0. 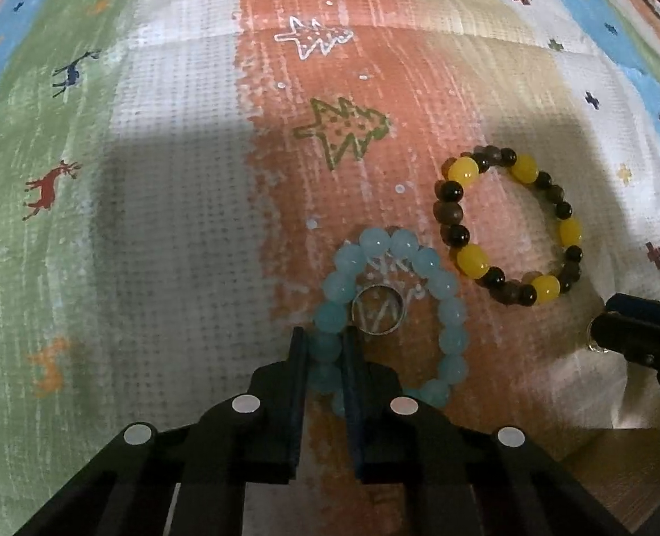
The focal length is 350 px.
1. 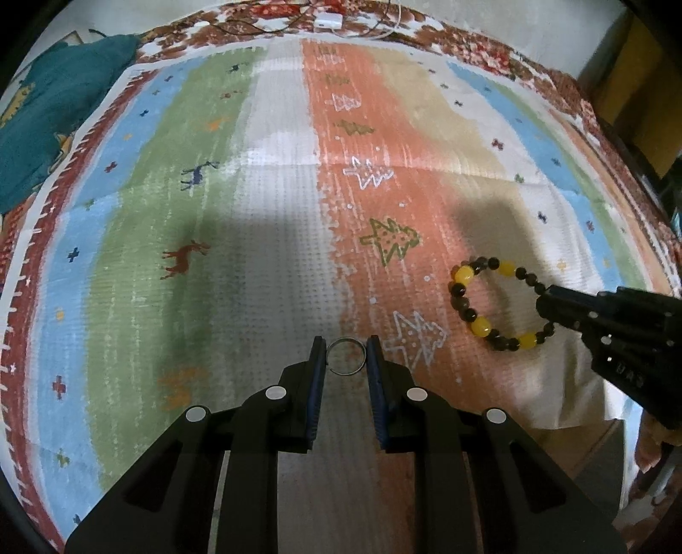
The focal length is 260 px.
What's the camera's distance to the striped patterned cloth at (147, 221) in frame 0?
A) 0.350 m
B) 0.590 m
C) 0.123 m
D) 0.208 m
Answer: C)
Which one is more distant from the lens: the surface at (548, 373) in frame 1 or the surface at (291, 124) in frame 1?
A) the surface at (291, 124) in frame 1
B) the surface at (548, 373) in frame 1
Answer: A)
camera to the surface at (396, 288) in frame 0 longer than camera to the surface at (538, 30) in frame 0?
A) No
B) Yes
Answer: A)
